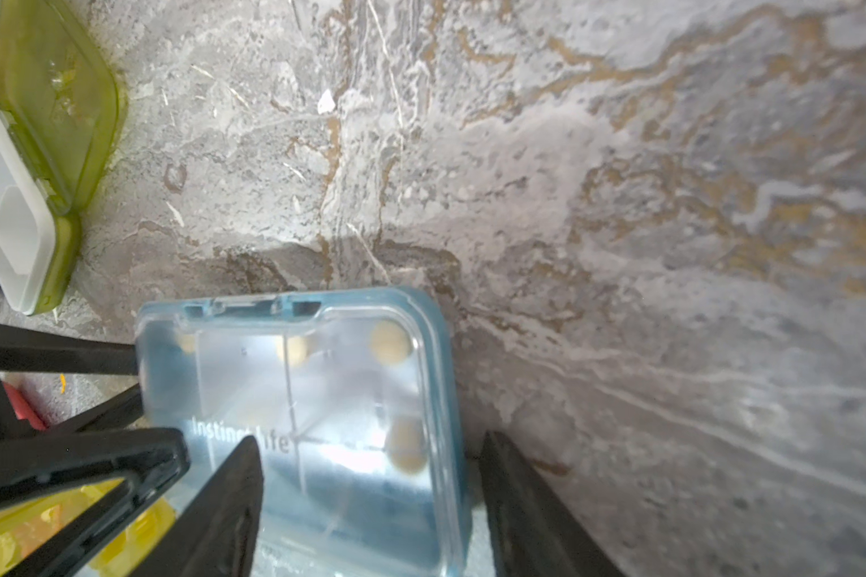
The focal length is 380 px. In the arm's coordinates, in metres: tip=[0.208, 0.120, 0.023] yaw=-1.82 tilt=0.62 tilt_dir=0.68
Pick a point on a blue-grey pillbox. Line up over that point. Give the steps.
Blue-grey pillbox: at (301, 412)
Spot straight below the gripper: (379, 457)
Gap right in the image ≈ -0.020 m
Gap up in the image ≈ 0.007 m
Image right, in the arm's axes = (cos(yaw), sin(yaw)) = (cos(-1.82), sin(-1.82)) = (-0.247, -0.969)
Image up, in the arm's axes = (-sin(yaw), cos(yaw)) = (0.969, -0.247)
Move = gap right × image right + gap up × image up = -0.020 × (-0.247, -0.969) + 0.007 × (0.969, -0.247) = (0.012, 0.018) m
Target = tip + move = (0.208, 0.120) + (0.012, 0.018) = (0.220, 0.138) m
Distance to move = √(0.012² + 0.018²) = 0.022 m
Lined up before moving (within 0.02 m)? 0.022 ≥ 0.02, so no
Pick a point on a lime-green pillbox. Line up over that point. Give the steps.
Lime-green pillbox: at (50, 100)
Spot straight below the gripper: (379, 457)
Gap right in the image ≈ -0.187 m
Gap up in the image ≈ 0.102 m
Image right, in the arm's axes = (cos(yaw), sin(yaw)) = (cos(-1.82), sin(-1.82)) = (-0.247, -0.969)
Image up, in the arm's axes = (-sin(yaw), cos(yaw)) = (0.969, -0.247)
Move = gap right × image right + gap up × image up = -0.187 × (-0.247, -0.969) + 0.102 × (0.969, -0.247) = (0.145, 0.156) m
Target = tip + move = (0.208, 0.120) + (0.145, 0.156) = (0.353, 0.276) m
Distance to move = √(0.145² + 0.156²) = 0.213 m
Lined up before moving (within 0.02 m)? 0.213 ≥ 0.02, so no
